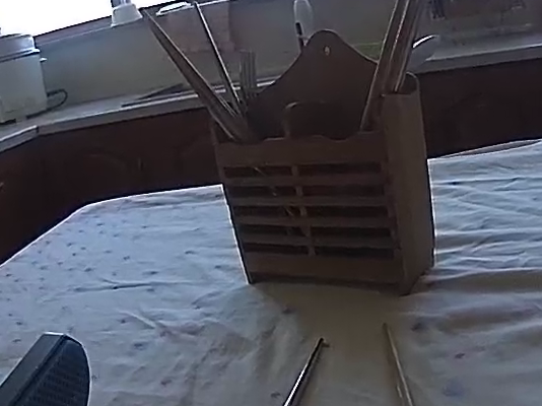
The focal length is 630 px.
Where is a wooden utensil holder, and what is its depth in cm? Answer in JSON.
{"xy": [317, 210], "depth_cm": 45.0}
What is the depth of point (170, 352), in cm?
39.3
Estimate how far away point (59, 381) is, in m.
0.091
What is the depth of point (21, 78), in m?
1.923
